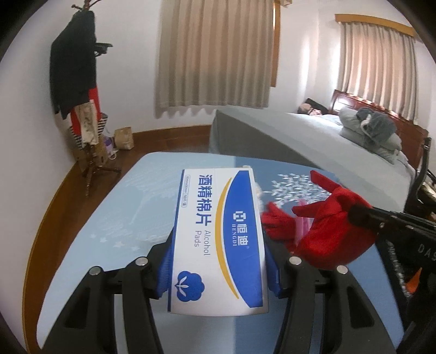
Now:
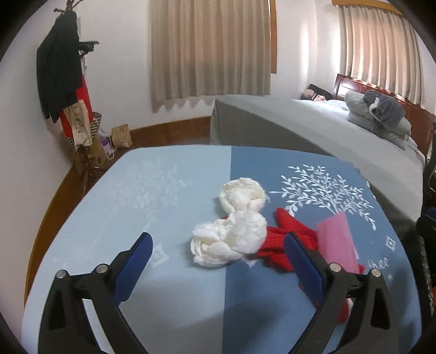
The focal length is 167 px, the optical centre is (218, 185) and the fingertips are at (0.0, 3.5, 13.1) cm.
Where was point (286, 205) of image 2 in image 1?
[275, 201]
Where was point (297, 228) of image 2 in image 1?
[283, 217]
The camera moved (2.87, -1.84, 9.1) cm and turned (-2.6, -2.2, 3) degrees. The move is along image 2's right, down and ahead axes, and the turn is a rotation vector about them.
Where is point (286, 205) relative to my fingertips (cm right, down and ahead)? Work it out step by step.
Match in image 1: (275, 201)
Lens distortion: small
Without the rotation = (275, 201) rotated by (2.6, 2.2, -3) degrees = (283, 190)
Shift in y = 190 - 205 = -15 px
Pixels from centre = 190 - 185 = 5 px
Depth = (focal length * move down - pixels from centre * move ahead) / shift = (167 * (-1.84) - 5 * 9.1) / (-15) = (-307.28 - 45.5) / (-15) = -352.78 / (-15) = 23.5 cm
Right of the camera ~ 10.2 cm
Down from the camera ~ 2.9 cm
From the fingertips = (right, down, depth) - fingertips = (10.2, 2.9, 23.5) - (0.0, 3.5, 13.1) = (10.2, -0.6, 10.4) cm
Between the fingers? no
